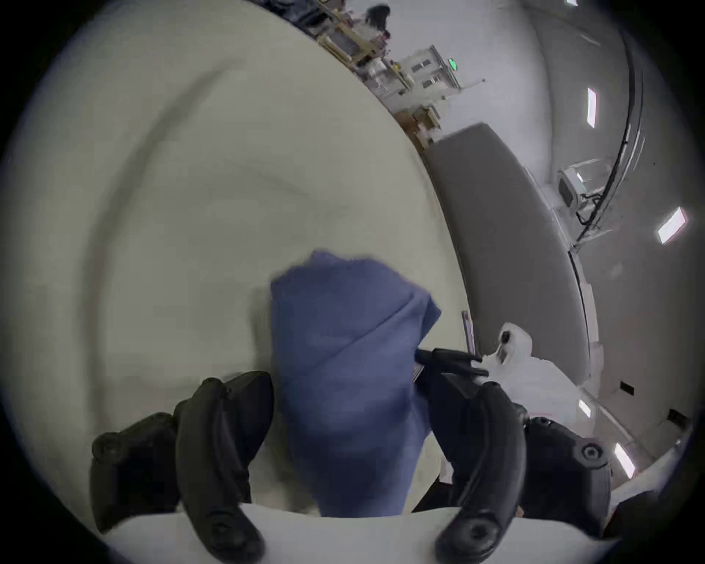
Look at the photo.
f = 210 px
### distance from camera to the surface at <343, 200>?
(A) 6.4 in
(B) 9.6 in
(B) 9.6 in

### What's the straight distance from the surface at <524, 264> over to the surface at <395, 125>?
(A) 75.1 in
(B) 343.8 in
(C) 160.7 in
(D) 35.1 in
(D) 35.1 in

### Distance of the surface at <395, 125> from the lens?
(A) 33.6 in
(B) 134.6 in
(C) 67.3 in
(A) 33.6 in

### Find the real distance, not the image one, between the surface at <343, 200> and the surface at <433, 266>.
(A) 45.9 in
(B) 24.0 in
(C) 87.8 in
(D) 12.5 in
(D) 12.5 in

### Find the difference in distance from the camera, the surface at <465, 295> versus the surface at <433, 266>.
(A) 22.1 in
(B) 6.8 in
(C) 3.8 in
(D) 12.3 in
(D) 12.3 in

